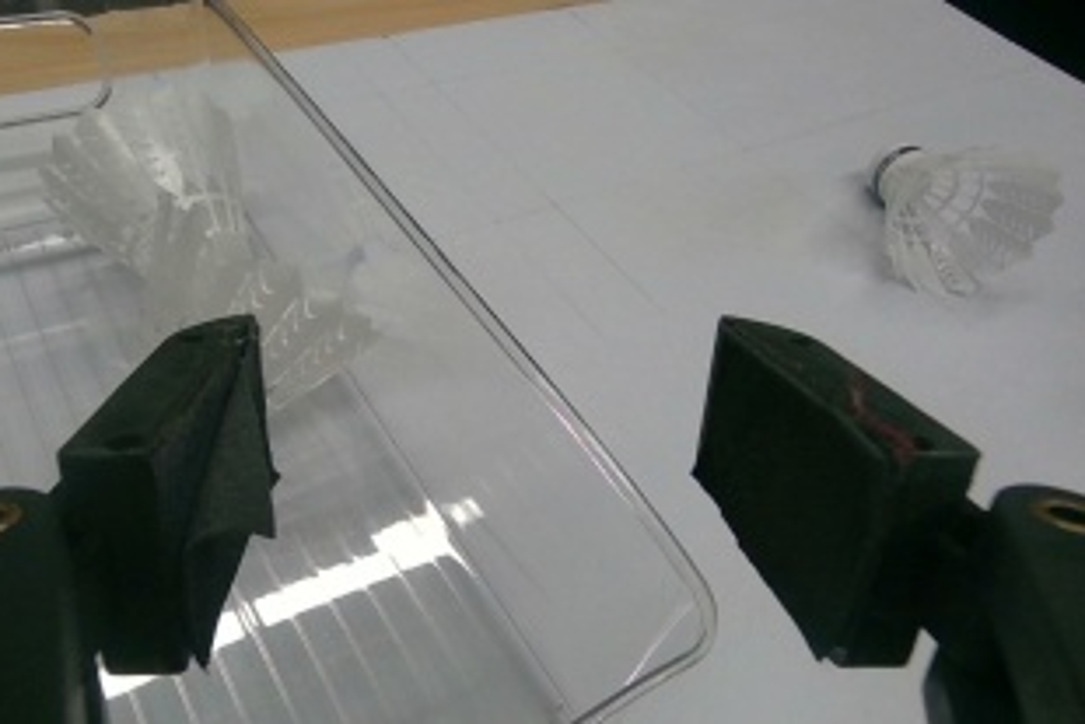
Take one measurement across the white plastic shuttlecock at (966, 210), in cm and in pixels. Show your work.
Real span ≈ 5.7 cm
Opposite edges: (963, 292), (969, 152)
Span in the image = √((969 − 963)² + (292 − 152)²) = 140 px
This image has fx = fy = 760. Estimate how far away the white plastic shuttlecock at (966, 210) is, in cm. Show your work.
Depth = focal length × real span ÷ span in the image = 760 × 5.7 ÷ 140 = 30.9 cm
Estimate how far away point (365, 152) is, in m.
0.329
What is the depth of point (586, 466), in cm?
14.8
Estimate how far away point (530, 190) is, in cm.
32.7
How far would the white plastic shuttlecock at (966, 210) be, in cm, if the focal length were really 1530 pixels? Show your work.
Depth = focal length × real span ÷ span in the image = 1530 × 5.7 ÷ 140 = 62.3 cm
